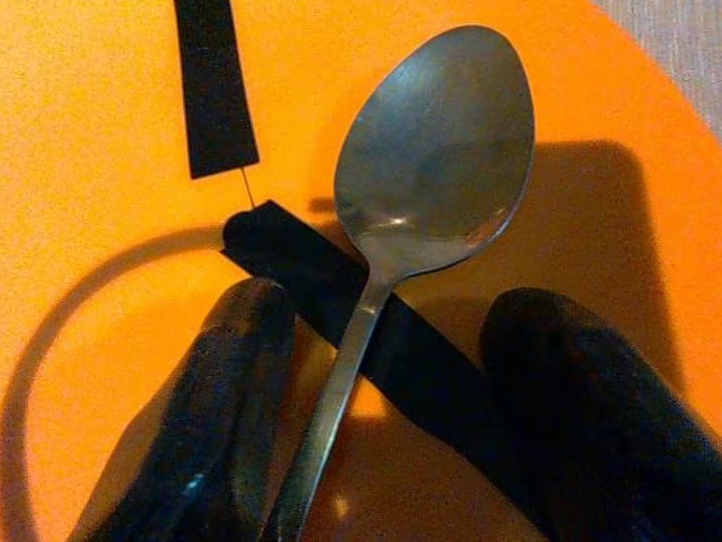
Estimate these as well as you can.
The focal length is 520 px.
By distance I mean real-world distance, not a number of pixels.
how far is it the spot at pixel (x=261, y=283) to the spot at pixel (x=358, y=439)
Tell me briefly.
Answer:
Around 3.4 centimeters, point to point.
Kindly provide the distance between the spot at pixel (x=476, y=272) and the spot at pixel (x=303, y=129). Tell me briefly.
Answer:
~5.3 centimeters
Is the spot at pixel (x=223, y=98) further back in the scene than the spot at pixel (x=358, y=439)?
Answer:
Yes
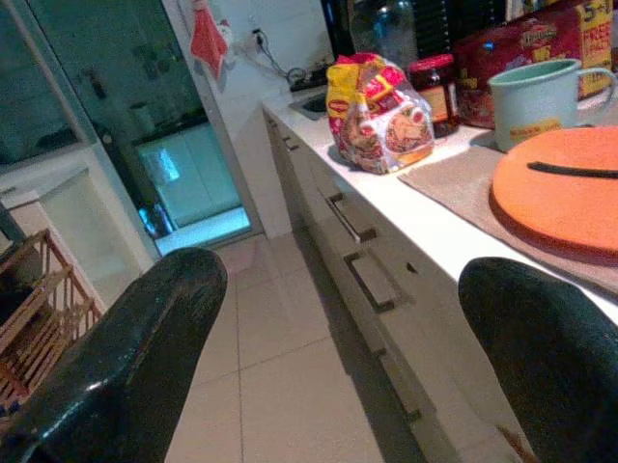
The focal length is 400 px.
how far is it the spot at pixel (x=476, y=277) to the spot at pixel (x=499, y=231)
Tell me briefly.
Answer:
Around 23.5 centimeters, point to point.
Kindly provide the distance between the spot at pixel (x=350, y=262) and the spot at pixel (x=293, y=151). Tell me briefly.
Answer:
~45.8 centimeters
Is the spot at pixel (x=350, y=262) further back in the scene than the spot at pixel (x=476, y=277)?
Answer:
Yes
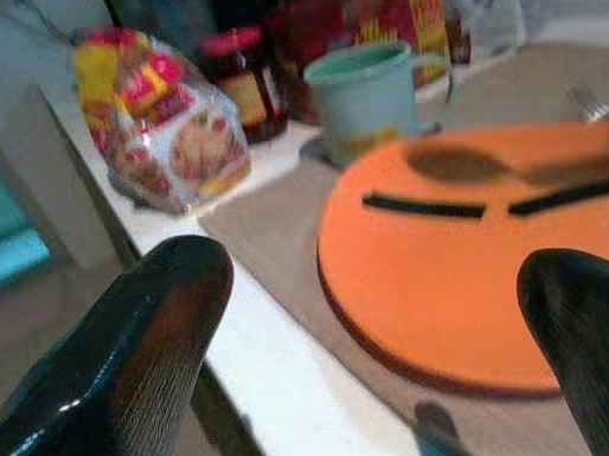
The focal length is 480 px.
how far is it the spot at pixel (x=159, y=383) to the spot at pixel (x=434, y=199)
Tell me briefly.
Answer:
Around 25.7 centimeters, point to point.
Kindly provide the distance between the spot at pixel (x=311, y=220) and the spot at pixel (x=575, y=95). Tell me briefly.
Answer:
~24.8 centimeters
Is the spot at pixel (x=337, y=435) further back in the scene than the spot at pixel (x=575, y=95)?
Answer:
No
